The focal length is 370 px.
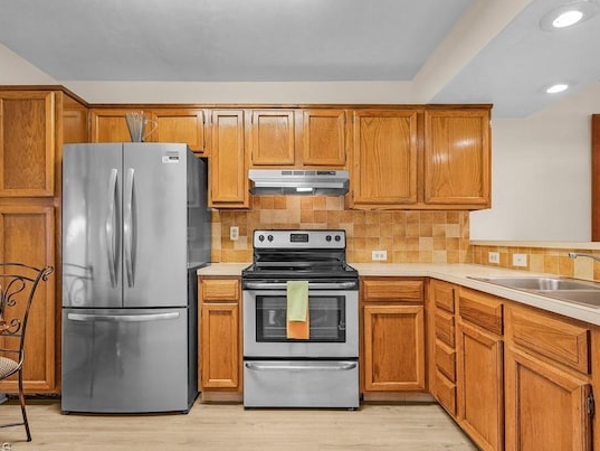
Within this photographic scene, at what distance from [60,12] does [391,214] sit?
9.17 ft

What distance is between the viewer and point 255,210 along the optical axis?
3.24 m

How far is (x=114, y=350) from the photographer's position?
238cm

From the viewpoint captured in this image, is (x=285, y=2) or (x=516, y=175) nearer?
(x=285, y=2)

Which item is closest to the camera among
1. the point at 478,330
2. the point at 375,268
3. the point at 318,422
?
the point at 478,330

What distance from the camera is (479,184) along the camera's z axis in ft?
9.77

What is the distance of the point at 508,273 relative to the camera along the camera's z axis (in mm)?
2401

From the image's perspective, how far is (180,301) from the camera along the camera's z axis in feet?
7.98

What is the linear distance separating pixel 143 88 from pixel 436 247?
2.97 meters

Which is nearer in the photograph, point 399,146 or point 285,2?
point 285,2

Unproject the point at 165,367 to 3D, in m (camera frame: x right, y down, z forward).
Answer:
(-0.89, 0.94, 2.40)

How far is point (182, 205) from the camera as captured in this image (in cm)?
244

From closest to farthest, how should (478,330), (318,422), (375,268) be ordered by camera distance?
(478,330), (318,422), (375,268)

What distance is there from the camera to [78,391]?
2.37m

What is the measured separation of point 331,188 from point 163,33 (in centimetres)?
159

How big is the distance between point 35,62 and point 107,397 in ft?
8.51

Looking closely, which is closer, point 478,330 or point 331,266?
point 478,330

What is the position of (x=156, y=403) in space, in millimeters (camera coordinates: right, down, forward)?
(-942, 1167, 2396)

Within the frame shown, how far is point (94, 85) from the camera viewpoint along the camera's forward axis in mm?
3212

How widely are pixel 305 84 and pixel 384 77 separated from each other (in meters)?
0.69

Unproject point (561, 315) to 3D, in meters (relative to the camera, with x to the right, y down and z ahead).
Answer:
(0.94, 0.32, 1.35)

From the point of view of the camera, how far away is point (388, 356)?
8.52ft

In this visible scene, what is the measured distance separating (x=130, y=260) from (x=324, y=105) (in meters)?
1.87
